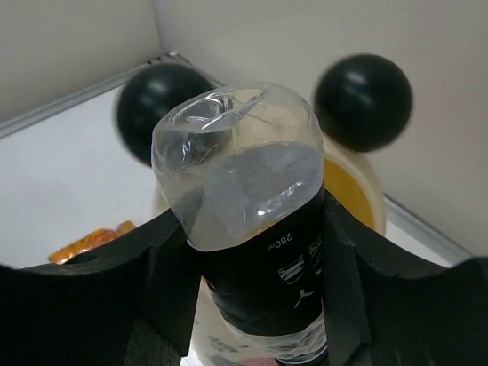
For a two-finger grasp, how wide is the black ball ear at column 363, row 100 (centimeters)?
6.8 centimeters
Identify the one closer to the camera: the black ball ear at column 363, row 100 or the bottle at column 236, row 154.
the bottle
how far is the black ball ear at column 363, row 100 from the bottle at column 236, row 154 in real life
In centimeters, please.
14.3 centimeters
